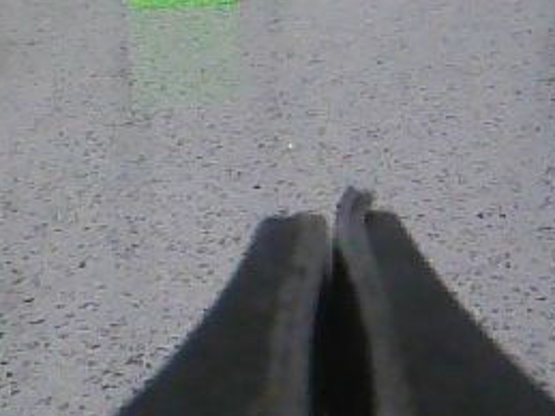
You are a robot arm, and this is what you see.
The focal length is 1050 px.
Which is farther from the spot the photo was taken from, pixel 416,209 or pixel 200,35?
pixel 200,35
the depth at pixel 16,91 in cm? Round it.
about 47 centimetres
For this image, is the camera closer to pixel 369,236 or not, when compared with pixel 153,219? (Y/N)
Y
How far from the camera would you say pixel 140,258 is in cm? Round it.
about 34 centimetres
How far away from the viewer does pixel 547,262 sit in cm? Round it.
about 32 centimetres
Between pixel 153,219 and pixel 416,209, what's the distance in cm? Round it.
about 9 centimetres
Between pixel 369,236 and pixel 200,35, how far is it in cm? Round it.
about 43 centimetres
